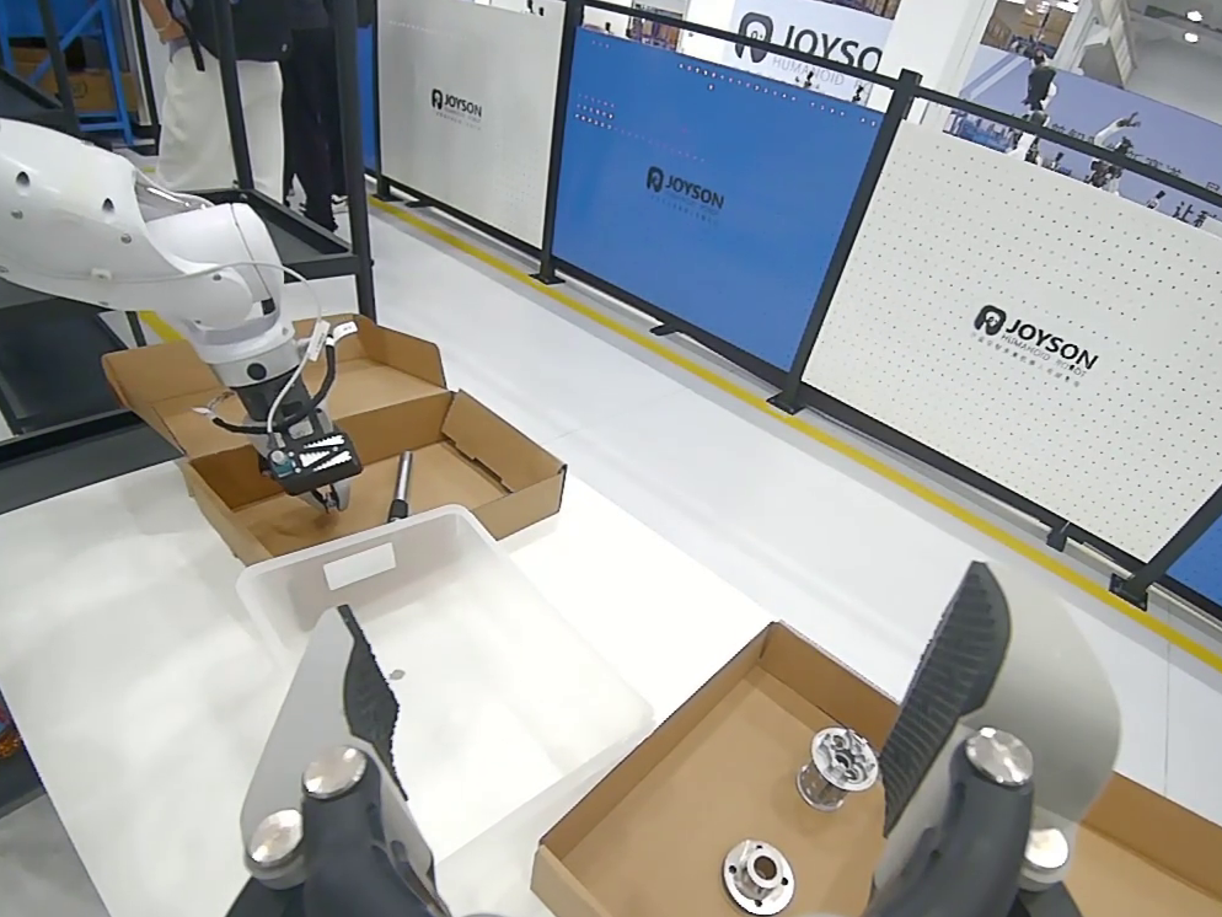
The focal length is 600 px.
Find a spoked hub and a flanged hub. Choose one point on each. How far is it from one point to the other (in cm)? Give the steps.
Spoked hub: at (840, 765), depth ≈ 49.3 cm
Flanged hub: at (759, 874), depth ≈ 45.9 cm
Offset in the image plane ≈ 10.0 cm
Depth offset = 49.3 - 45.9 = 3.4 cm
Distance = √(offset in the image plane² + depth offset²) = √(10.0² + 3.4²) = 10.6 cm
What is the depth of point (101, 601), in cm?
50.9
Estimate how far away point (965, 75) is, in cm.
290.3
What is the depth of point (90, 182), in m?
0.340
